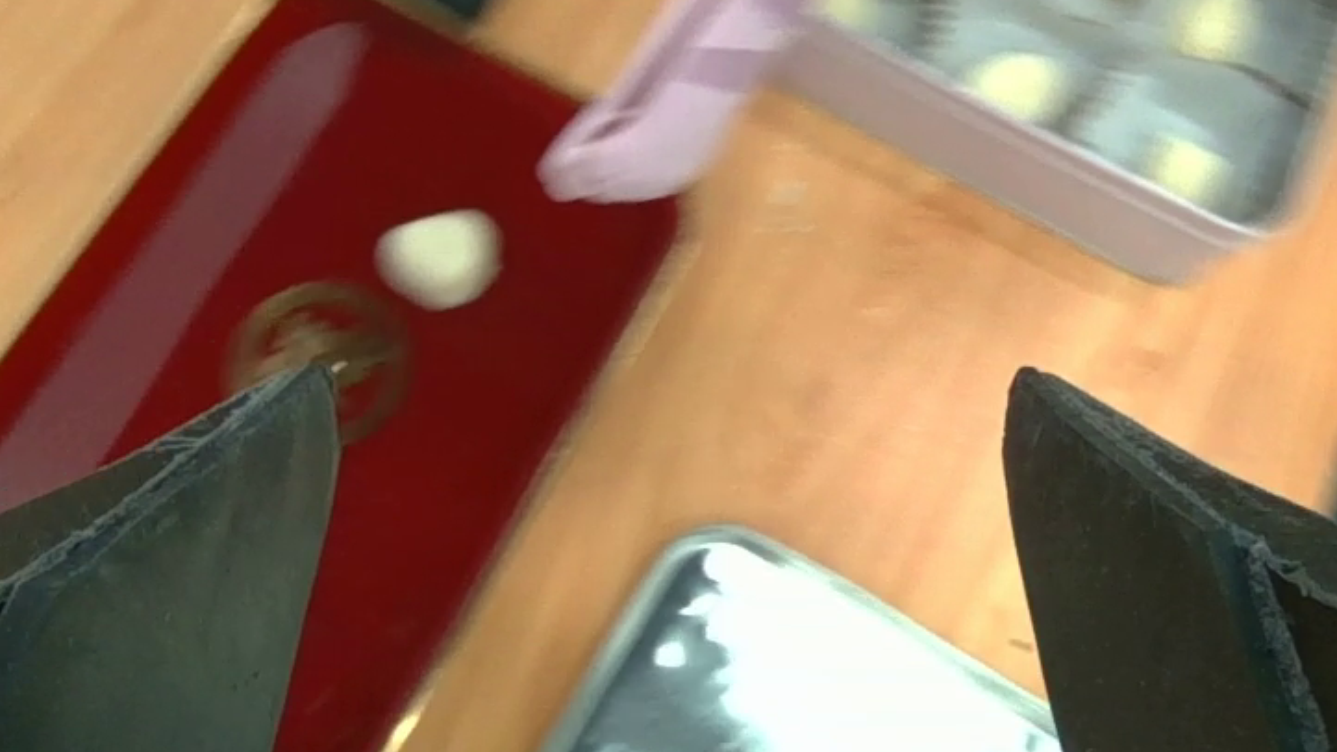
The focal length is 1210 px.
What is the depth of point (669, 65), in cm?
21.1
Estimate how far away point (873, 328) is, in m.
0.408
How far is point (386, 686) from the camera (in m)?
0.361
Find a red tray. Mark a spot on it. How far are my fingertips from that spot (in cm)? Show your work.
Where the fingertips would meet: at (669, 405), depth: about 14.9 cm
Red tray: at (358, 130), depth: about 40.9 cm
Forward = object depth - fingertip depth = 40.9 - 14.9 = 26.0 cm
Right of the fingertips: about -10.7 cm
Down from the fingertips: about -6.0 cm
Straight-line distance = sqrt(forward^2 + right^2 + down^2) = sqrt(26.0^2 + (-10.7)^2 + (-6.0)^2) = 28.7 cm
